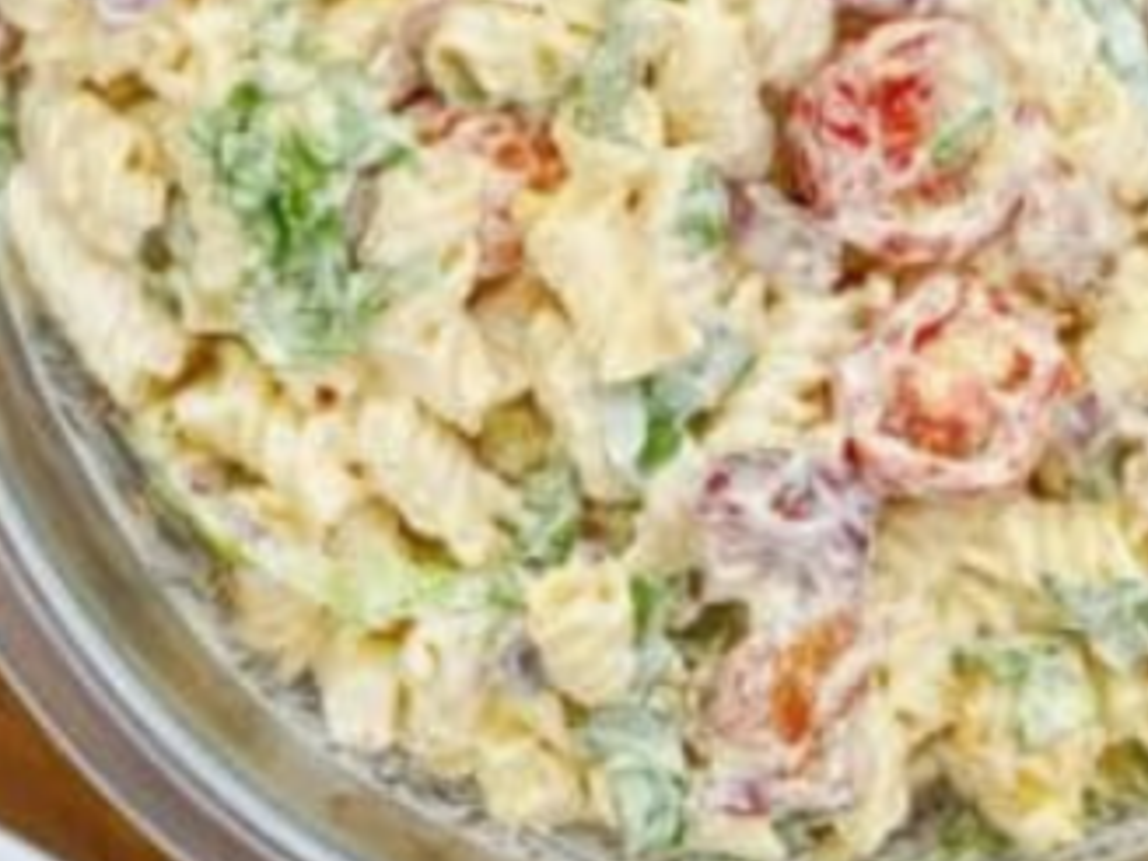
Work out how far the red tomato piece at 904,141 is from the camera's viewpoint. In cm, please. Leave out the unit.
76.2
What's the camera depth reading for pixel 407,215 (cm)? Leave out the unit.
76.4
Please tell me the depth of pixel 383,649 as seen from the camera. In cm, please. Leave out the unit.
79.0
